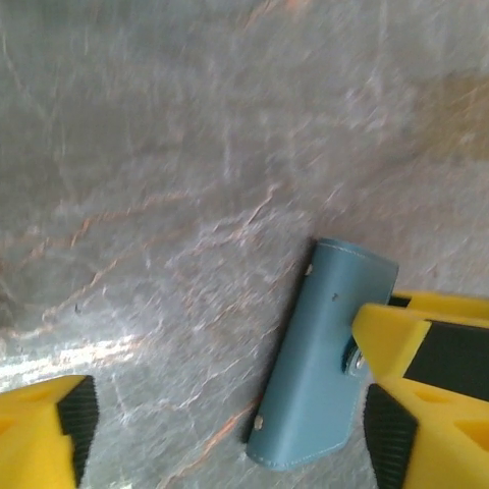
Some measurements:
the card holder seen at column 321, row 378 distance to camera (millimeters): 186
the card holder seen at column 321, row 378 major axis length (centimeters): 11
